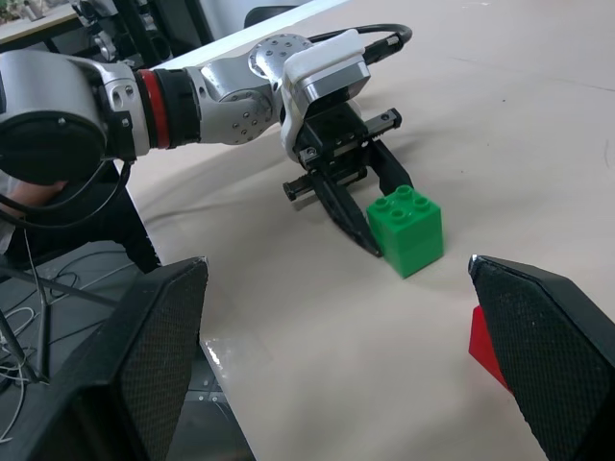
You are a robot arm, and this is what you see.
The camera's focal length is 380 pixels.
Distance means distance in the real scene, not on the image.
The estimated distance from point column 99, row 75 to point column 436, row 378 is 0.275 m.
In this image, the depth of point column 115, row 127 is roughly 0.255 m.
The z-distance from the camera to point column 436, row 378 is 0.173 m.
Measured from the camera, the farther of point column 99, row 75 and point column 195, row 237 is point column 195, row 237.
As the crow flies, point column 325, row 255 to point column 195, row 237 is 0.113 m.
